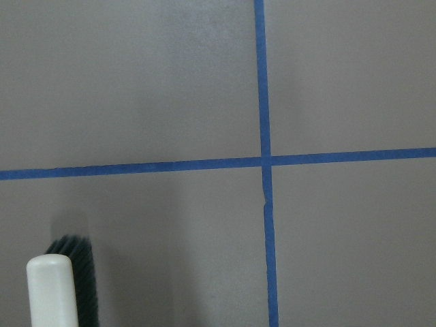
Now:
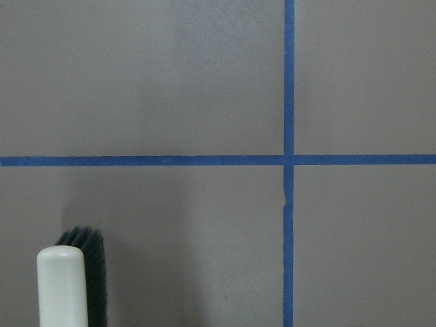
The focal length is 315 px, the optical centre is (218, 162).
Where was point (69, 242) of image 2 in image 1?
[57, 250]
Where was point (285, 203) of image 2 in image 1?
[265, 203]
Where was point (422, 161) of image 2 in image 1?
[394, 156]
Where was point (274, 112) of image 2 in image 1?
[250, 115]
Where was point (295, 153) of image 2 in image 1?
[272, 154]
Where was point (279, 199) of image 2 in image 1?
[259, 199]
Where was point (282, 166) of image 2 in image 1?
[260, 167]
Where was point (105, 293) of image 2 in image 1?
[96, 299]
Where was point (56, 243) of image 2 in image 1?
[45, 252]
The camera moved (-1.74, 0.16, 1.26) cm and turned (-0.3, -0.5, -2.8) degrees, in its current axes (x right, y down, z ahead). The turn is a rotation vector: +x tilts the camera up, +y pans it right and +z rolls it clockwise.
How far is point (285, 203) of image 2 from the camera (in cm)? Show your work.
In image 1: (265, 203)
Lens distortion: small
With the camera's turn undone = (265, 203) rotated by (0.3, 0.5, 2.8) degrees = (266, 204)
Shift in x = 266 − 285 = -19 px
Pixels from centre = 266 − 218 = 48 px
Depth = (focal length × move right − pixels from centre × move ahead) ÷ shift = (315 × (-1.74) − 48 × 1.26) ÷ (-19) = (-548.1 − 60.48) ÷ (-19) = -608.58 ÷ (-19) = 32.0 cm
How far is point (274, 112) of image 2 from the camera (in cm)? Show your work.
In image 1: (250, 115)
Lens distortion: small
With the camera's turn undone = (250, 115) rotated by (0.3, 0.5, 2.8) degrees = (255, 115)
Shift in x = 255 − 274 = -19 px
Pixels from centre = 255 − 218 = 37 px
Depth = (focal length × move right − pixels from centre × move ahead) ÷ shift = (315 × (-1.74) − 37 × 1.26) ÷ (-19) = (-548.1 − 46.62) ÷ (-19) = -594.72 ÷ (-19) = 31.3 cm
